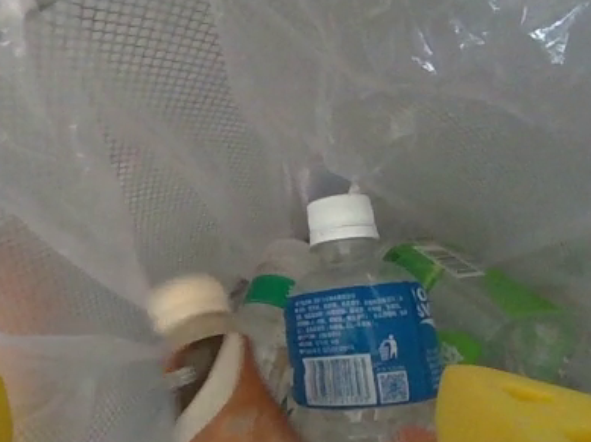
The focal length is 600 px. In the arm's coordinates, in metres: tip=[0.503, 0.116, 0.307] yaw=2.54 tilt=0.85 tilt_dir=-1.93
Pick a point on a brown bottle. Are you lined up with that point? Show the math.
Brown bottle: at (245, 438)
Going straight down, the gripper lands at: (331, 402)
Error right in the image ≈ -0.025 m
Error up in the image ≈ -0.011 m
Image right, in the arm's axes = (cos(yaw), sin(yaw)) = (cos(2.54), sin(2.54)) = (-0.824, 0.566)
Image up, in the arm's axes = (-sin(yaw), cos(yaw)) = (-0.566, -0.824)
Move = error right × image right + error up × image up = -0.025 × (-0.824, 0.566) + (-0.011) × (-0.566, -0.824) = (0.027, -0.005) m
New position = tip + move = (0.503, 0.116) + (0.027, -0.005) = (0.530, 0.111) m
Length of the move = √(0.027² + (-0.005)²) = 0.027 m
Lined up (within 0.02 m)? 0.027 ≥ 0.02, so no
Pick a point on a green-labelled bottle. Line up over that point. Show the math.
Green-labelled bottle: at (488, 327)
Going straight down, the gripper lands at: (331, 402)
Error right in the image ≈ 0.068 m
Error up in the image ≈ 0.028 m
Image right, in the arm's axes = (cos(yaw), sin(yaw)) = (cos(2.54), sin(2.54)) = (-0.824, 0.566)
Image up, in the arm's axes = (-sin(yaw), cos(yaw)) = (-0.566, -0.824)
Move = error right × image right + error up × image up = 0.068 × (-0.824, 0.566) + 0.028 × (-0.566, -0.824) = (-0.072, 0.015) m
New position = tip + move = (0.503, 0.116) + (-0.072, 0.015) = (0.431, 0.131) m
Length of the move = √((-0.072)² + 0.015²) = 0.074 m
Lined up to begin with (within 0.02 m)? 0.074 ≥ 0.02, so no
